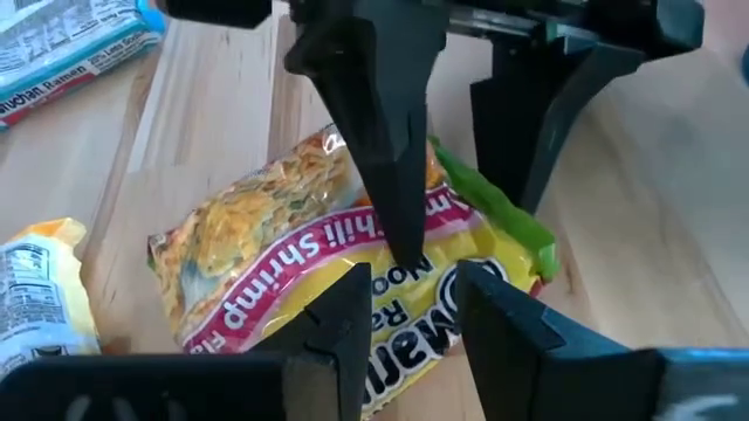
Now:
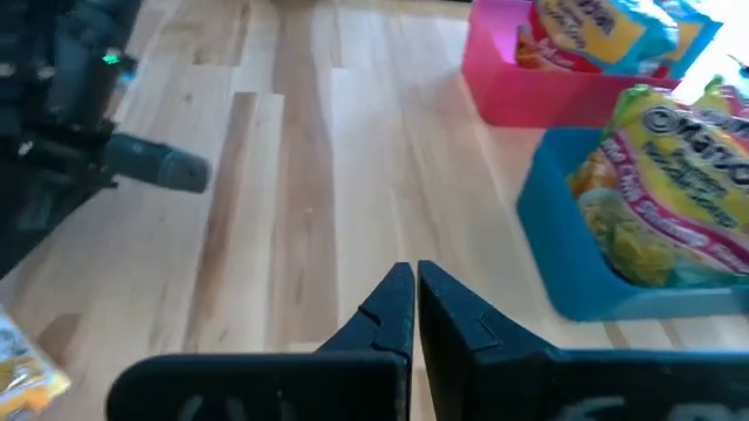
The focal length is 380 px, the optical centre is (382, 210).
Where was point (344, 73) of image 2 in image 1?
out of view
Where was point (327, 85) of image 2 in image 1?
out of view
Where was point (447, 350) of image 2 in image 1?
on the gripper
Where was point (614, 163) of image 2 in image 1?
out of view
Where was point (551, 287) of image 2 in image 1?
out of view
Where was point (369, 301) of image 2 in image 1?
on the gripper
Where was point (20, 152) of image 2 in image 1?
moved
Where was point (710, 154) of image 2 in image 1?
out of view
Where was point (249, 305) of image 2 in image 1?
hidden
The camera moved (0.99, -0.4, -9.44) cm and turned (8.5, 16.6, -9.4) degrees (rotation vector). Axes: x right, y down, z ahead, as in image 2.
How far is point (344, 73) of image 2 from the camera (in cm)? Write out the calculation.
Same point in image 1: out of view, so can't triangulate
Estimated depth ~ 38.5 cm
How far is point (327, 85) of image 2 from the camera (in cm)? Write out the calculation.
Same point in image 1: out of view, so can't triangulate
Estimated depth ~ 36.8 cm
